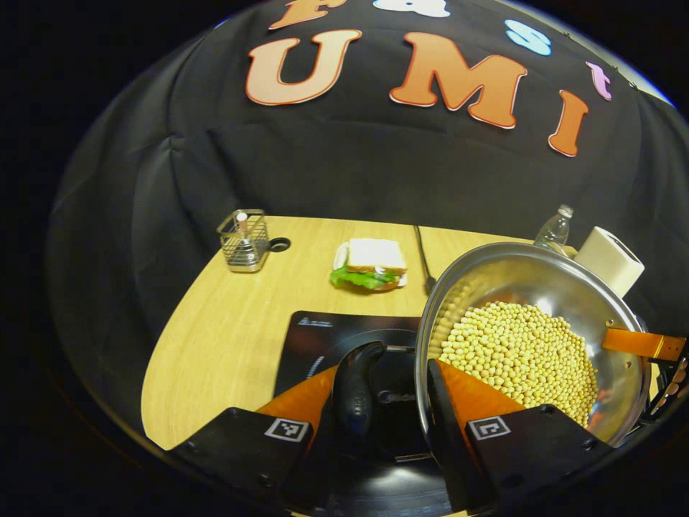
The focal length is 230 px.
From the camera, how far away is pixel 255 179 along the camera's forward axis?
0.558 metres

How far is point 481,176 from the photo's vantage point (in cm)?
47.4

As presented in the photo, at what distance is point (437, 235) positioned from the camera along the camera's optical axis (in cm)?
57.4

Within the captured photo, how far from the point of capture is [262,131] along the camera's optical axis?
46.0 centimetres

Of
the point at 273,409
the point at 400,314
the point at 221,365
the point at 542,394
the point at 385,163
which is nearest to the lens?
the point at 273,409

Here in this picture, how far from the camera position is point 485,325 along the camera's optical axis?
17.1 cm

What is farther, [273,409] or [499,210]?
[499,210]

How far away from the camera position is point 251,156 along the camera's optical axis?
1.677 feet

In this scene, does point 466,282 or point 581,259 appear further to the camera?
point 581,259

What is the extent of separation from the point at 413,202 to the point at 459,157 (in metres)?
0.177

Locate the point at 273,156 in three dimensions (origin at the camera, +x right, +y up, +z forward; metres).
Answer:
(-0.190, 0.287, 0.507)

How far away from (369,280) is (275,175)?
0.399 meters

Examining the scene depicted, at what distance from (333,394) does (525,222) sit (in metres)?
0.725

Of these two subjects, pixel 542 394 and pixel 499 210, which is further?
pixel 499 210

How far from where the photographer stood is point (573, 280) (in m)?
0.162

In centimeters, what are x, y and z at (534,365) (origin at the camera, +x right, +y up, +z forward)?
(16.0, -10.9, 12.8)

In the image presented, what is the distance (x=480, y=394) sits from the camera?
75 millimetres

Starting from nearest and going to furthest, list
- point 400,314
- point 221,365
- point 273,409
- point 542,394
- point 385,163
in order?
point 273,409
point 542,394
point 221,365
point 400,314
point 385,163

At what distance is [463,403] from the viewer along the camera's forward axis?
7.1 cm

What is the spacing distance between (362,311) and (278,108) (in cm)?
54.3

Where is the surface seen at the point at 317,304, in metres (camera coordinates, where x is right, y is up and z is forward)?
(-0.046, -0.085, 0.371)

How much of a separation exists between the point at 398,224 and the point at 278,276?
0.362 metres

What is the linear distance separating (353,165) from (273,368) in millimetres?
489
